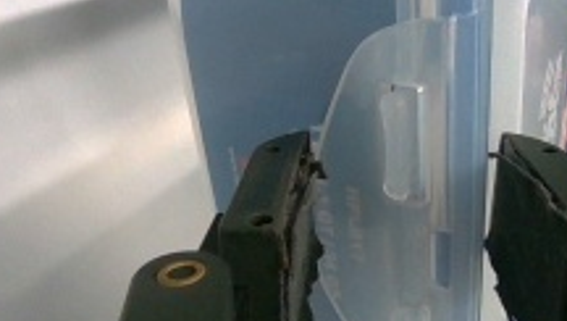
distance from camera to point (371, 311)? About 11.6 cm
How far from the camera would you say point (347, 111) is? About 10.2 cm
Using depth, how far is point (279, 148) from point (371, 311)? About 4.1 cm
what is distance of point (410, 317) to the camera About 10.6 cm
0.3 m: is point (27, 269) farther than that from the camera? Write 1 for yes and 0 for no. 0
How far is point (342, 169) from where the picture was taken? About 10.8 cm
